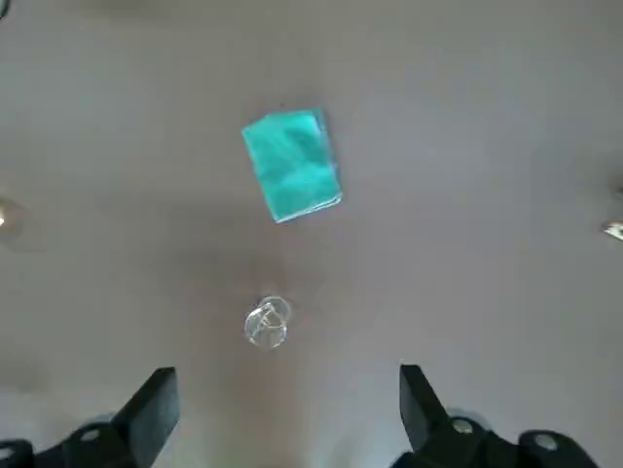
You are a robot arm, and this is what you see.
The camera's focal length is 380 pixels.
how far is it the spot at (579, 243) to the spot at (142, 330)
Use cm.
69.4

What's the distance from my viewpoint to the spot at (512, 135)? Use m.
0.528

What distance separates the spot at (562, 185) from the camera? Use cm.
53.4

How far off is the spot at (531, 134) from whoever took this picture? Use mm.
525

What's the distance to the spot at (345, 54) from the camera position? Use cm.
52.9

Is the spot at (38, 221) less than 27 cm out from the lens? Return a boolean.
false

